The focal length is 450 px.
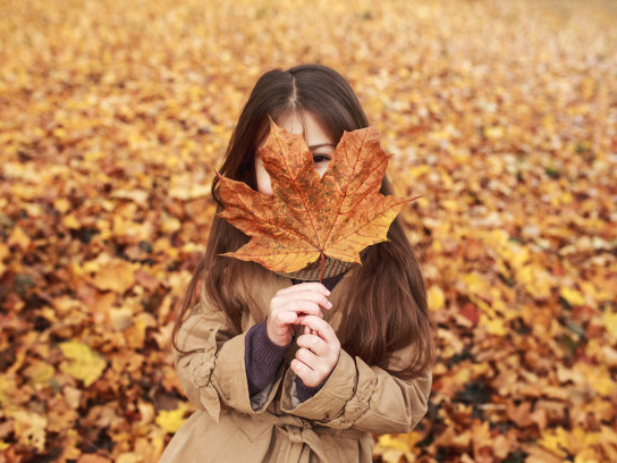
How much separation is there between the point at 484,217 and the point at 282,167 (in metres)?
2.81

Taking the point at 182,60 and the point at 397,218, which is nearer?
the point at 397,218

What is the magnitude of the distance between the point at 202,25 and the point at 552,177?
5196 mm

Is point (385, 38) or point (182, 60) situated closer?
point (182, 60)

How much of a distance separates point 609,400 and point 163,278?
2457 mm

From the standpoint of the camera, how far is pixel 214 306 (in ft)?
4.85

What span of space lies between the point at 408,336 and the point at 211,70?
4.74m

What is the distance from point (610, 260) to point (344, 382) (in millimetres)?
2784

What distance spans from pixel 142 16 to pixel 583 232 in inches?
252

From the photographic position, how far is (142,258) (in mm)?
2732

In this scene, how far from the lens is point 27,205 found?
9.47 ft

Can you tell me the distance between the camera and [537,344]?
2.50m

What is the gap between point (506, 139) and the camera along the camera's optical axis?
4.45m

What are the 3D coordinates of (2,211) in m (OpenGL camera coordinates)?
(-1.92, 0.13, -2.83)

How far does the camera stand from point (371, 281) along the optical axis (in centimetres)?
145

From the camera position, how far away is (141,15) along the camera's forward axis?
6644 millimetres

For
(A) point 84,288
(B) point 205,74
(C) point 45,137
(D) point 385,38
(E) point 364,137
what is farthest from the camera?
(D) point 385,38

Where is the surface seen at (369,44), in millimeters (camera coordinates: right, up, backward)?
(868, 2671, -6441)

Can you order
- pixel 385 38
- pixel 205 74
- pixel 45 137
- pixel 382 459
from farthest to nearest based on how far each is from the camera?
pixel 385 38 > pixel 205 74 > pixel 45 137 > pixel 382 459

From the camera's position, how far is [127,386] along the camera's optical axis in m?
2.17

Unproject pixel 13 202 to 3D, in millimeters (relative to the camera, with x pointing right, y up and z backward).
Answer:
(-1916, 188, -2918)

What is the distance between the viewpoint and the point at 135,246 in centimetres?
280

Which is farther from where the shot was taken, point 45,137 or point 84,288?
point 45,137
